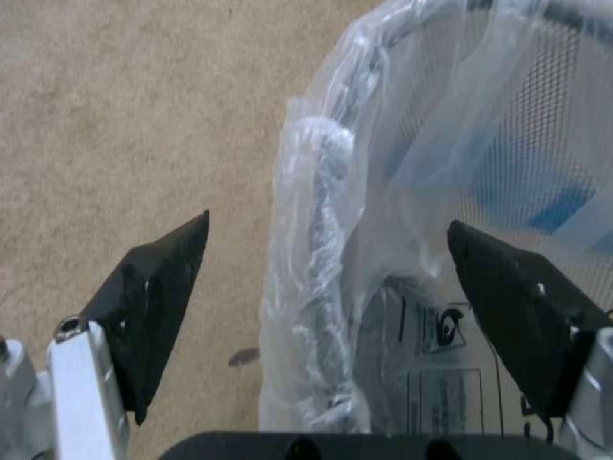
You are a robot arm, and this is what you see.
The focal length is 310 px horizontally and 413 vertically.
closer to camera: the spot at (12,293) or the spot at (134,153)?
the spot at (12,293)
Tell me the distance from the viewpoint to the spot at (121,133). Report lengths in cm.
38.7 centimetres
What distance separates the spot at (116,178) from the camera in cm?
36.8 centimetres
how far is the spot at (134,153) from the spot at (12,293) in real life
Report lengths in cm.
16.4 centimetres
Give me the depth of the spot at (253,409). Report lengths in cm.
30.7 centimetres
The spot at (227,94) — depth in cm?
42.1 centimetres
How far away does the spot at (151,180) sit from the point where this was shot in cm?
37.4 centimetres
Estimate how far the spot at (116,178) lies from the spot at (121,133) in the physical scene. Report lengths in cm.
4.9 centimetres
